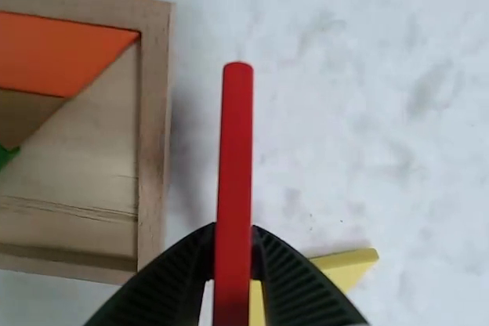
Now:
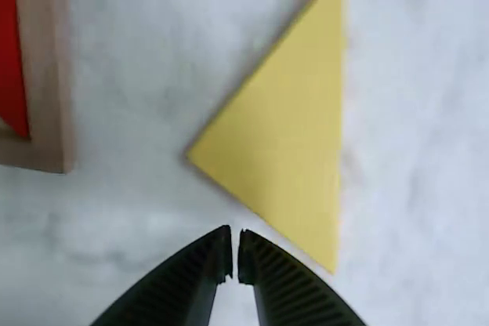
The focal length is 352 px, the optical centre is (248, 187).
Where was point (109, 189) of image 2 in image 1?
hidden
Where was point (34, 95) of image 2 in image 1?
[148, 246]
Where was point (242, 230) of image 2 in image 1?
hidden
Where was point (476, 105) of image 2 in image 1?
[443, 237]
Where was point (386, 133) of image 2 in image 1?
[382, 254]
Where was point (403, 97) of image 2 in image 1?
[392, 234]
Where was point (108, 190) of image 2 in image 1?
hidden
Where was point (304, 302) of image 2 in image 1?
on the gripper
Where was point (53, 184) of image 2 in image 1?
hidden
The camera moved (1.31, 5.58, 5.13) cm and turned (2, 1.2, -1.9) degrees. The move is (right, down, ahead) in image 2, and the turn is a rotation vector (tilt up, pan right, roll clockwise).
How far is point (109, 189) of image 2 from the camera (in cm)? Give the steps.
Match in image 1: hidden, so can't triangulate
Depth: about 12.3 cm
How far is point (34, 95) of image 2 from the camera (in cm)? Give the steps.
Match in image 1: (148, 246)
Lens distortion: small
Without the rotation = (148, 246) rotated by (-2, -1.2, 1.9) degrees = (137, 256)
Shift in y = 256 - 95 = 161 px
Pixels from centre = 256 - 187 = 69 px
Depth = (focal length * move down - pixels from centre * move ahead) / shift = (352 * 5.58 - 69 * 5.13) / 161 = (1964.16 - 353.97) / 161 = 1610.19 / 161 = 10.0 cm
